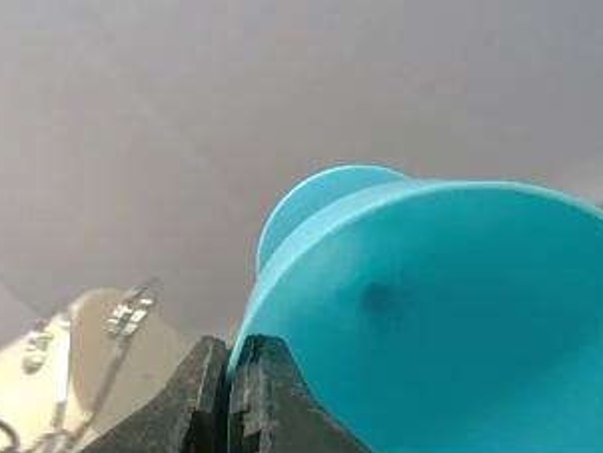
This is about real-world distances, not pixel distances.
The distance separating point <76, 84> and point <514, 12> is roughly 44.5 cm.
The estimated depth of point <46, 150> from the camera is 89.9 cm.
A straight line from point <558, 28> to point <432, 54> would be 11.0 cm long.
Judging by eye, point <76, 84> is 83.0 cm from the camera.
